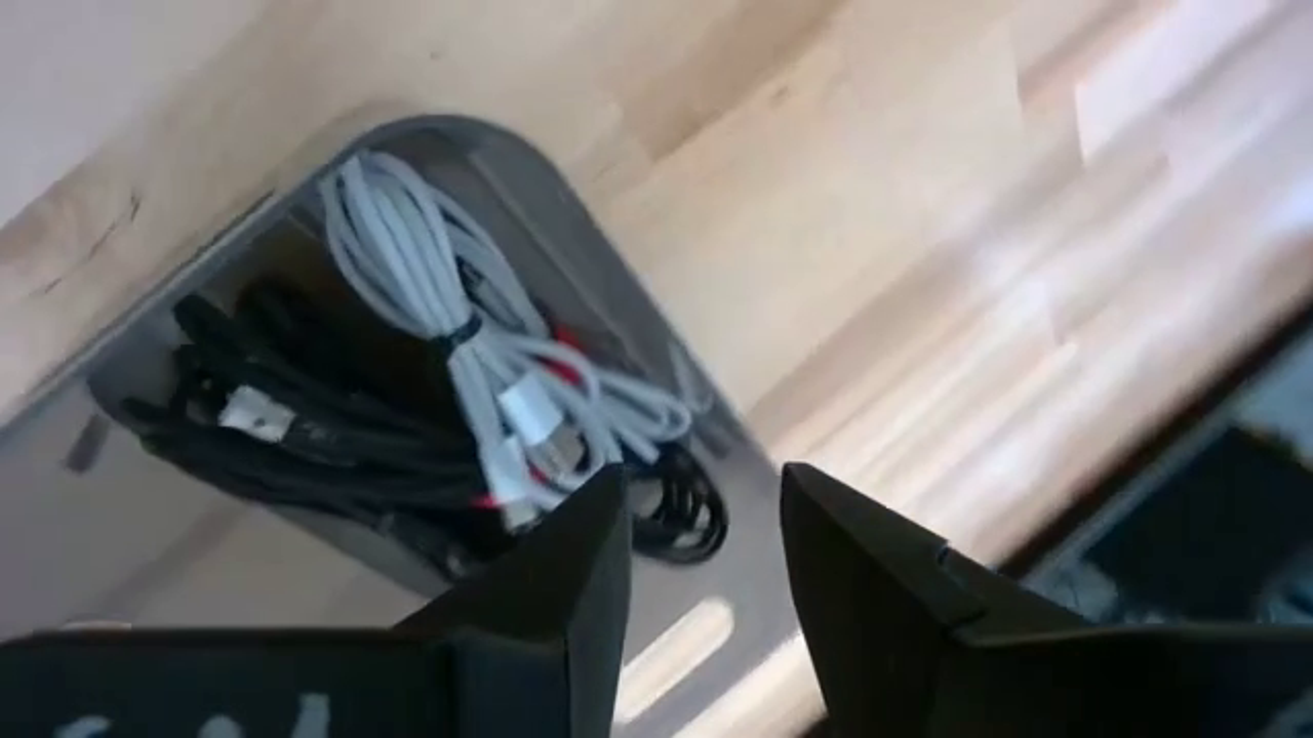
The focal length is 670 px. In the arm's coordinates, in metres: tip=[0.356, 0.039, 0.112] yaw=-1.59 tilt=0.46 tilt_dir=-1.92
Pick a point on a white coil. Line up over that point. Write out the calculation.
White coil: pixel (470, 337)
Going straight down, the gripper lands at: (522, 257)
Error right in the image ≈ -0.024 m
Error up in the image ≈ -0.009 m
Image right, in the arm's axes = (cos(yaw), sin(yaw)) = (cos(-1.59), sin(-1.59)) = (-0.019, -1.000)
Image up, in the arm's axes = (-sin(yaw), cos(yaw)) = (1.000, -0.019)
Move = error right × image right + error up × image up = -0.024 × (-0.019, -1.000) + (-0.009) × (1.000, -0.019) = (-0.009, 0.024) m
Target = tip + move = (0.356, 0.039) + (-0.009, 0.024) = (0.347, 0.063) m
Length of the move = √((-0.009)² + 0.024²) = 0.026 m
Lined up to begin with (within 0.02 m)? 0.026 ≥ 0.02, so no
